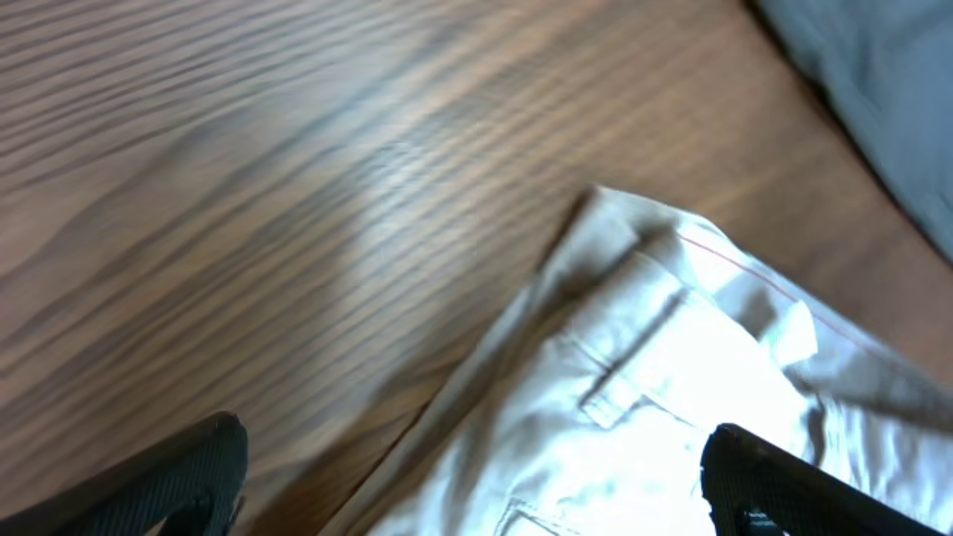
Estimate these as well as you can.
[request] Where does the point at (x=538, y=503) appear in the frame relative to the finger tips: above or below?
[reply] The point at (x=538, y=503) appears below the finger tips in the frame.
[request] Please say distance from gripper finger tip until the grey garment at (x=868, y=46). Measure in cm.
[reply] That's about 29.1 centimeters.
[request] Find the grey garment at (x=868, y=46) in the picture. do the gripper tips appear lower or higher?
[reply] The gripper tips are lower in the picture.
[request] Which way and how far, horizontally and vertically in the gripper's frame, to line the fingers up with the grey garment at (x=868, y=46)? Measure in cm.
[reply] It's 20.0 centimeters right and 6.7 centimeters up in the gripper's frame.
